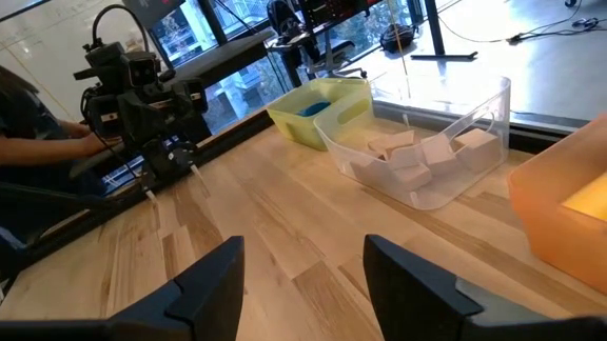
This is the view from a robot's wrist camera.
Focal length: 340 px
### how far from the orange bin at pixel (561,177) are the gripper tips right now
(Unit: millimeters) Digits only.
259

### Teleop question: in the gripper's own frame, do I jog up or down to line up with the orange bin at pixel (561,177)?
down

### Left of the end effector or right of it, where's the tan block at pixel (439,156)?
right

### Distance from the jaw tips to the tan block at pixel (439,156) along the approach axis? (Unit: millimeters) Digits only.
211

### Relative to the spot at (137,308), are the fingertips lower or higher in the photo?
higher

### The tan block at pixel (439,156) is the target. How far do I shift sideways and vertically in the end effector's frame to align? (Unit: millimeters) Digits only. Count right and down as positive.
[141, 26]

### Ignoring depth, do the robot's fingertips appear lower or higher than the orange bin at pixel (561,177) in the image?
lower

